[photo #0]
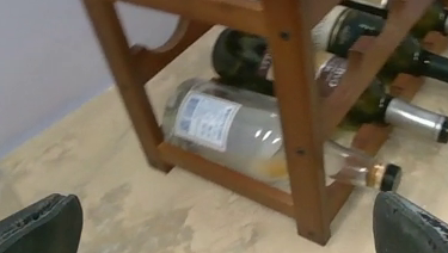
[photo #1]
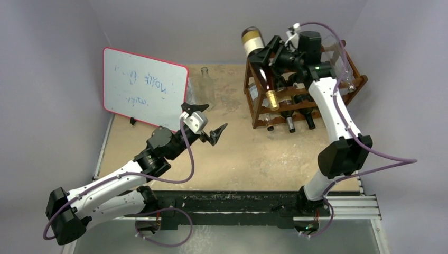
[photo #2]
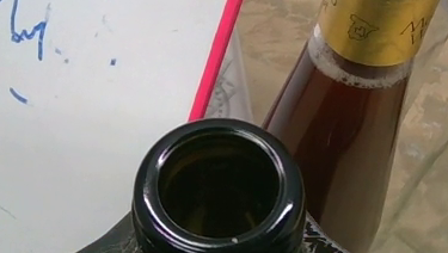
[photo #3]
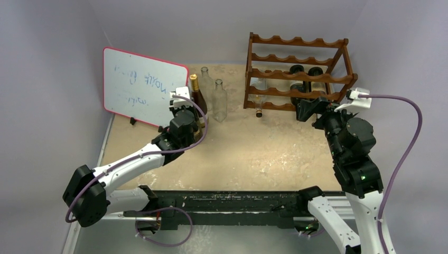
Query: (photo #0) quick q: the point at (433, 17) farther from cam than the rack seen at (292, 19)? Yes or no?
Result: yes
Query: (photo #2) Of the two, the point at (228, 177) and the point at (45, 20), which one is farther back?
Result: point at (45, 20)
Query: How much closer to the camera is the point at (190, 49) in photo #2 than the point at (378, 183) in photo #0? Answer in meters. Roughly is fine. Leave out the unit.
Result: 0.23
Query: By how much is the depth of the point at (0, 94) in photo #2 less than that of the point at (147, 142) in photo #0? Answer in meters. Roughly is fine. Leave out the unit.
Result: 0.29
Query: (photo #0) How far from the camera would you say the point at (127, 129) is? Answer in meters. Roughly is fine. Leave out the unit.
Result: 0.67
